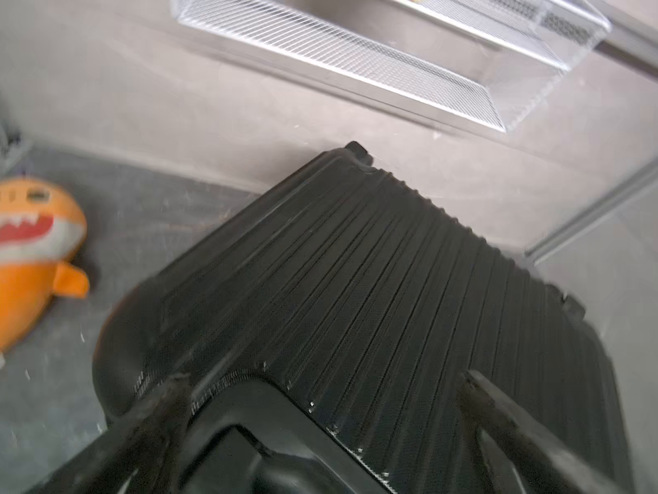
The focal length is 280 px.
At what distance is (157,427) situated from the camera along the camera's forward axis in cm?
7.7

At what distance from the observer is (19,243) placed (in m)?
0.30

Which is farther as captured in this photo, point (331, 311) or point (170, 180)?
point (170, 180)

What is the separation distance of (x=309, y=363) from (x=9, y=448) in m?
0.34

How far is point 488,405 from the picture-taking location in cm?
8.1

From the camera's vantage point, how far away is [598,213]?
24.99 inches

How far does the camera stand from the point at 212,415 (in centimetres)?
16.4

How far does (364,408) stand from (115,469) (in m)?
0.16

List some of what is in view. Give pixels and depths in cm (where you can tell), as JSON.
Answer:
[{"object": "recessed handle", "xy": [254, 453]}, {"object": "orange shark plush", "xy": [10, 264], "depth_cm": 29.4}]

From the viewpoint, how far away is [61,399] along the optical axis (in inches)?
12.02

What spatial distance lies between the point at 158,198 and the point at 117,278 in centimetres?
15.8

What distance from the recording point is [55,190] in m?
0.35

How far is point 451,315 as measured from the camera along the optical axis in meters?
0.26

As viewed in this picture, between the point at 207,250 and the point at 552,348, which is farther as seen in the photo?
the point at 552,348

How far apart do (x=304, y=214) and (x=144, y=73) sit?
1.249 feet

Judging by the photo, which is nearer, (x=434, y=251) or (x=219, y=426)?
(x=219, y=426)

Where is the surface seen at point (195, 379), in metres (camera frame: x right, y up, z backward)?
(-0.083, -0.077, -0.172)

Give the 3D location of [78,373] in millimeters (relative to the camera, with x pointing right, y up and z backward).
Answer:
(-295, -138, -322)
